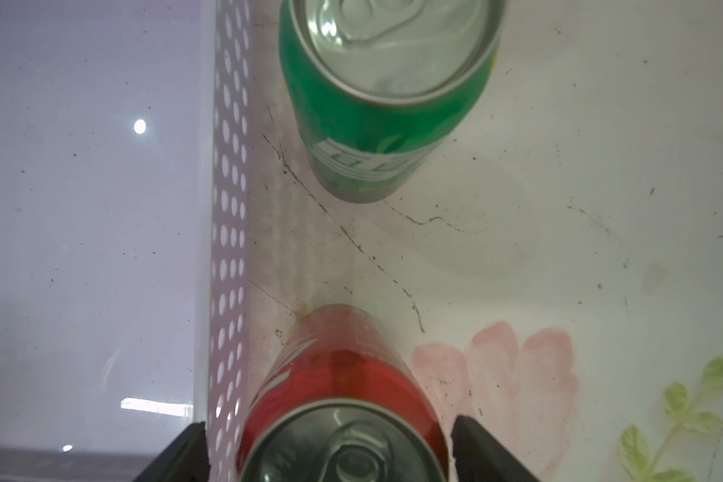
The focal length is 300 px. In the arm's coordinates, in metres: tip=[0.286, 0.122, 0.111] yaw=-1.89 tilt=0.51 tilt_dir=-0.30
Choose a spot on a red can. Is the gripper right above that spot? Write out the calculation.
Red can: at (344, 374)
Spot straight below the gripper: (330, 436)
Error right in the image ≈ 0.004 m
Error up in the image ≈ 0.020 m
Image right, in the arm's axes = (cos(yaw), sin(yaw)) = (cos(-1.89), sin(-1.89)) = (-0.314, -0.949)
Image up, in the arm's axes = (-sin(yaw), cos(yaw)) = (0.949, -0.314)
Move = error right × image right + error up × image up = 0.004 × (-0.314, -0.949) + 0.020 × (0.949, -0.314) = (0.018, -0.010) m
New position = tip + move = (0.286, 0.122) + (0.018, -0.010) = (0.304, 0.112) m
Distance to move = √(0.018² + (-0.010)²) = 0.021 m
Lined up (within 0.02 m)? 0.021 ≥ 0.02, so no
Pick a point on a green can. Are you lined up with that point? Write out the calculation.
Green can: at (378, 117)
Spot straight below the gripper: (330, 436)
Error right in the image ≈ 0.013 m
Error up in the image ≈ 0.085 m
Image right, in the arm's axes = (cos(yaw), sin(yaw)) = (cos(-1.89), sin(-1.89)) = (-0.314, -0.949)
Image up, in the arm's axes = (-sin(yaw), cos(yaw)) = (0.949, -0.314)
Move = error right × image right + error up × image up = 0.013 × (-0.314, -0.949) + 0.085 × (0.949, -0.314) = (0.077, -0.039) m
New position = tip + move = (0.286, 0.122) + (0.077, -0.039) = (0.363, 0.083) m
Distance to move = √(0.077² + (-0.039)²) = 0.086 m
Lined up (within 0.02 m)? 0.086 ≥ 0.02, so no
